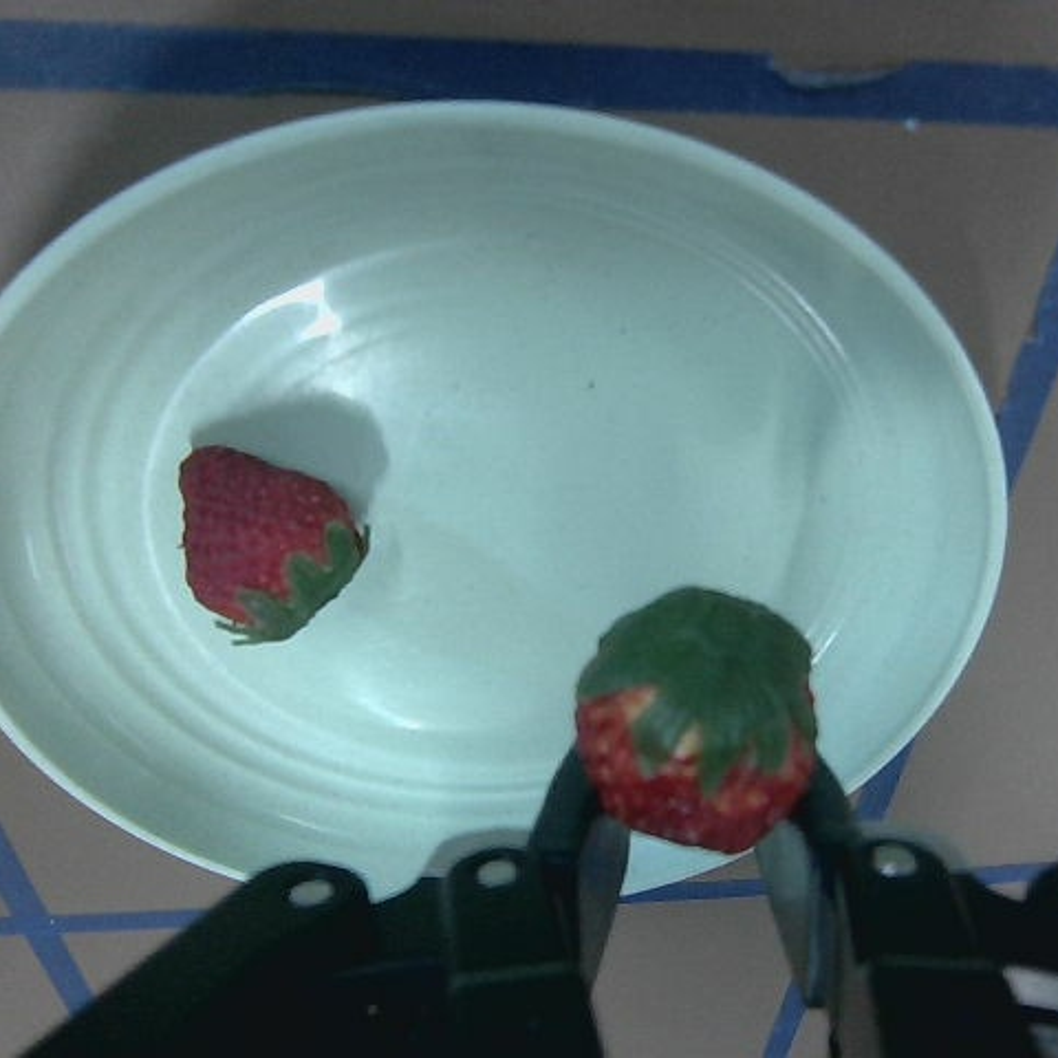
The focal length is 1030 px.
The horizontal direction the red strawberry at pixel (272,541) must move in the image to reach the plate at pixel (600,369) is right.
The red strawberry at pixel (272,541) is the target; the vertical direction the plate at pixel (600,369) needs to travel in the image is down.
